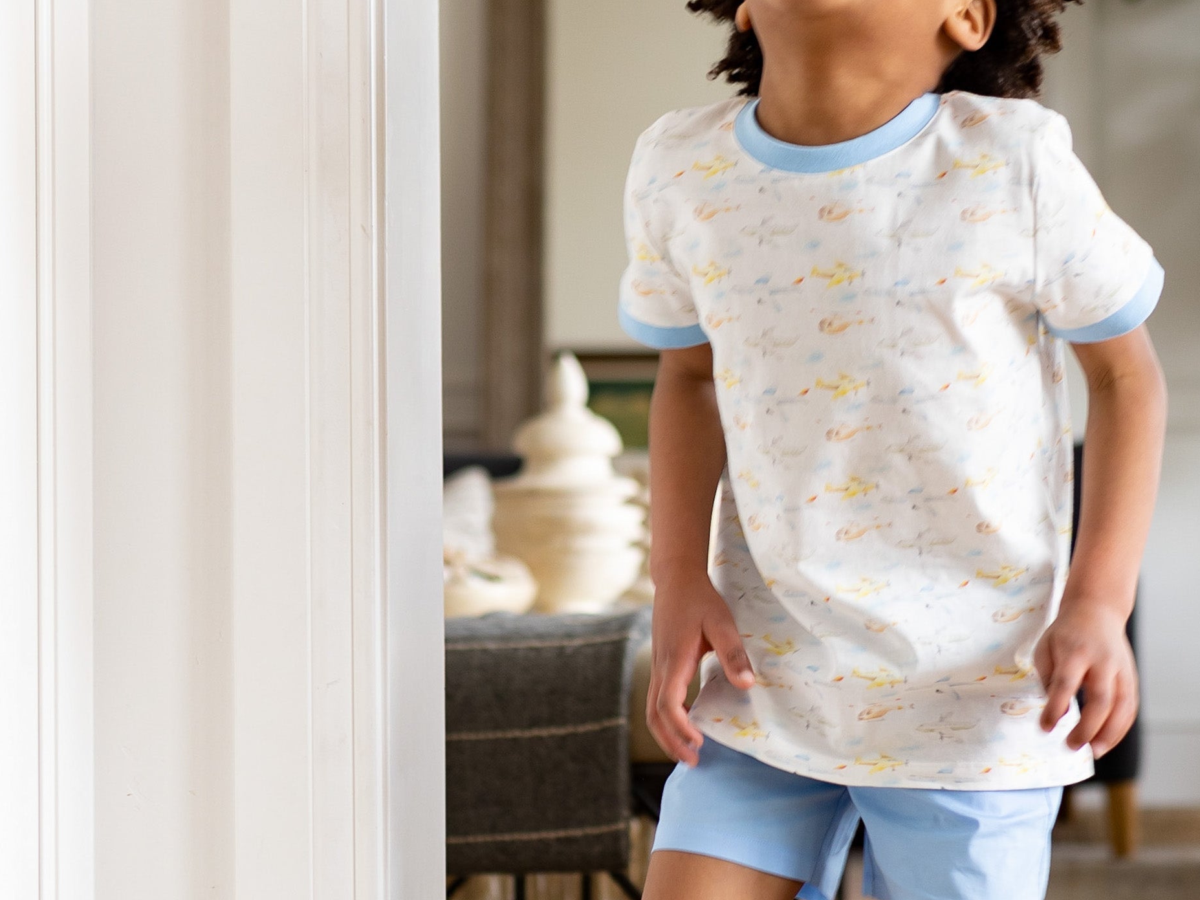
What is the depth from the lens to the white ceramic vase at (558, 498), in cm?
225.8
